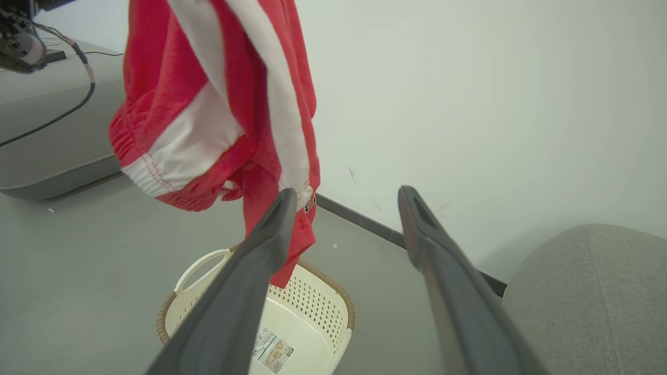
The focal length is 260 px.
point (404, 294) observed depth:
632 millimetres.
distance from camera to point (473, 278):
67 millimetres.
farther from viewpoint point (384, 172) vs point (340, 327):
Point (384, 172).
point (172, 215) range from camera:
804 millimetres.
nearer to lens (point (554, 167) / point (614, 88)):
Point (614, 88).
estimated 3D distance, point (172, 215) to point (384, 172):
665 millimetres.
